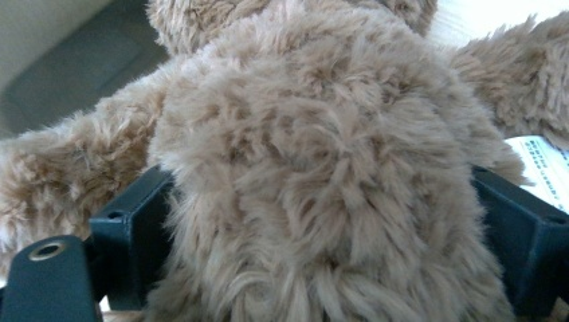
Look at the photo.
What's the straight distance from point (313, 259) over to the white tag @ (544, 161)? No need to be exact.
The distance is about 14 centimetres.
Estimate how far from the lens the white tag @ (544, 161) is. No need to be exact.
Around 14 centimetres.
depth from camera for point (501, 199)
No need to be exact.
About 7 centimetres.
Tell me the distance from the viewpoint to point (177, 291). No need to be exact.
Depth: 7 centimetres.
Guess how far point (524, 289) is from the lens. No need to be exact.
About 7 centimetres.
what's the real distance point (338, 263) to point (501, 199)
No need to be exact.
Close to 4 centimetres.
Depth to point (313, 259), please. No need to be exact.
I'd estimate 6 centimetres.
